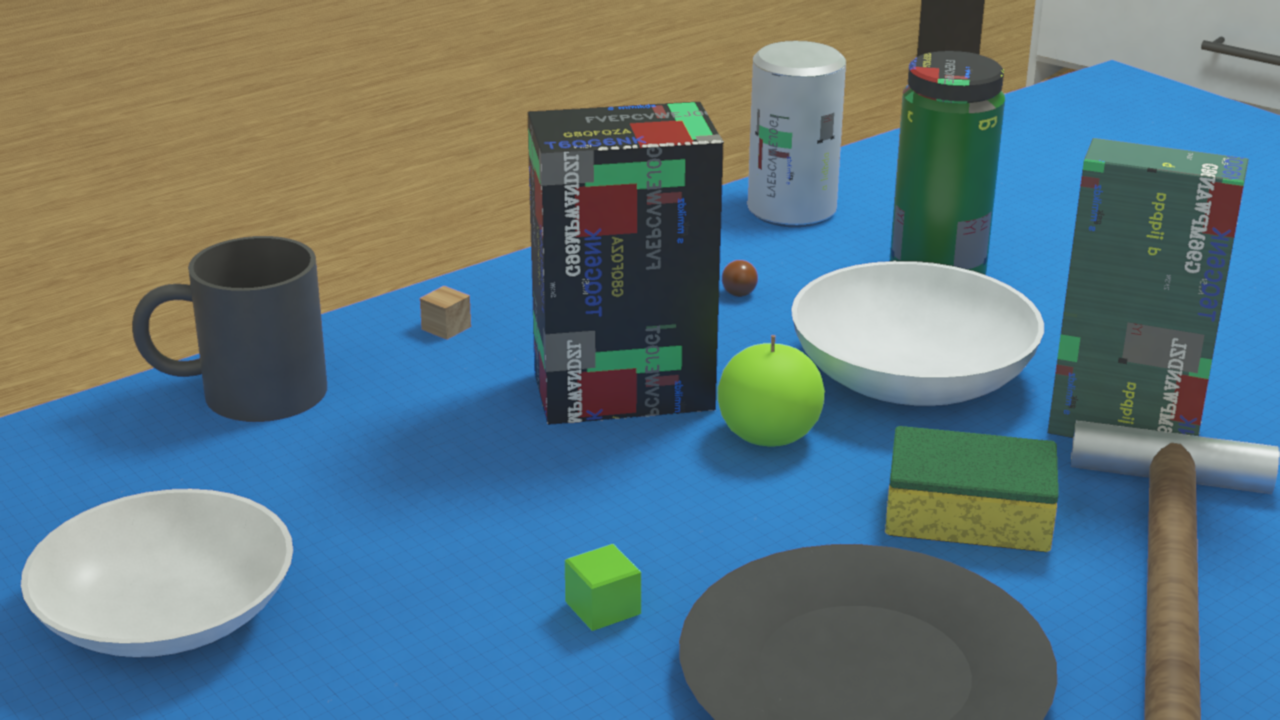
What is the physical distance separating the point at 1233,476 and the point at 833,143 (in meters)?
0.415

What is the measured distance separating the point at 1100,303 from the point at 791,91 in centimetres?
33.2

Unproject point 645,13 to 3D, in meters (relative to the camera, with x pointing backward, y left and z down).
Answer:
(-3.729, -0.011, -0.718)

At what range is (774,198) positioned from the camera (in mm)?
1306

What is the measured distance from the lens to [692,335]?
41.61 inches

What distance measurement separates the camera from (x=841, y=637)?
88.6cm

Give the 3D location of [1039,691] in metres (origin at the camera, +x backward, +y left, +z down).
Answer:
(-0.835, -0.185, 0.154)

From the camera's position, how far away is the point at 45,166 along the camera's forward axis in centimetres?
300.4

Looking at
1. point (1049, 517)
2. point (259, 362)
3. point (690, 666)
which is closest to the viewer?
point (690, 666)

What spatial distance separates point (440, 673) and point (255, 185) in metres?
2.183

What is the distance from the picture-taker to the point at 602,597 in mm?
887

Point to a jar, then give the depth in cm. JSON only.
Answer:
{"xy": [948, 160], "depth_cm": 117.2}

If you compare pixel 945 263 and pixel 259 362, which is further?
pixel 945 263

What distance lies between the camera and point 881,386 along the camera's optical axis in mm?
1052

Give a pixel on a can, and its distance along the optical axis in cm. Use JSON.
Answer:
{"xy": [795, 133], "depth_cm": 127.8}

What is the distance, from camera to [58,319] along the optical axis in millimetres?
2524

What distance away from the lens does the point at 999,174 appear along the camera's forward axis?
4.612 ft

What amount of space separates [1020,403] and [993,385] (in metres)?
0.044

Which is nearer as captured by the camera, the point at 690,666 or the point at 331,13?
the point at 690,666
